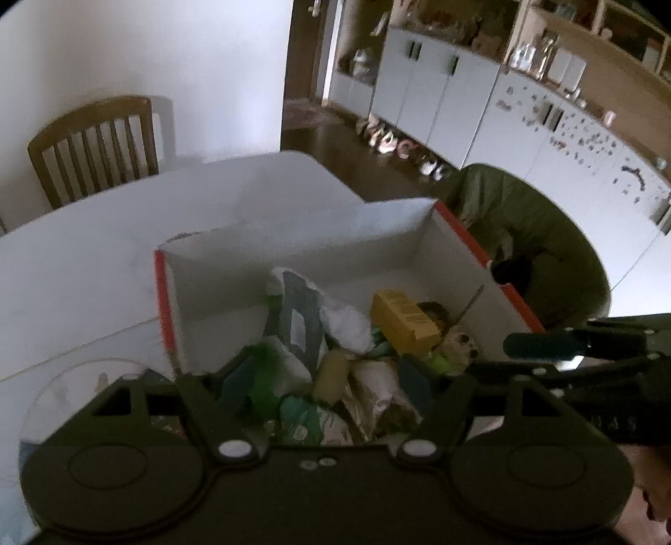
the surface at (392, 91) z-depth (metres): 1.95
the surface at (453, 188) vs the surface at (199, 160) closest: surface at (453, 188)
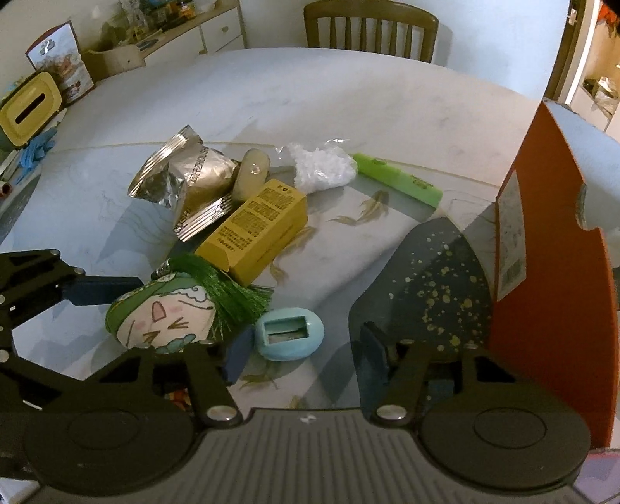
the surface at (476, 358) z-depth (metres): 0.07
the surface at (83, 157) vs the surface at (445, 258) closest: surface at (445, 258)
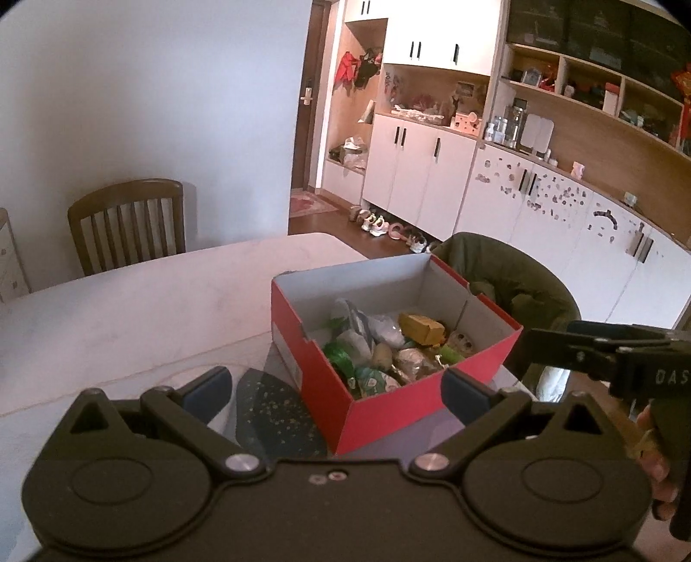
the surface at (582, 127) z-depth (metres): 1.33
the surface at (377, 103) vs the surface at (498, 82) closest: surface at (498, 82)
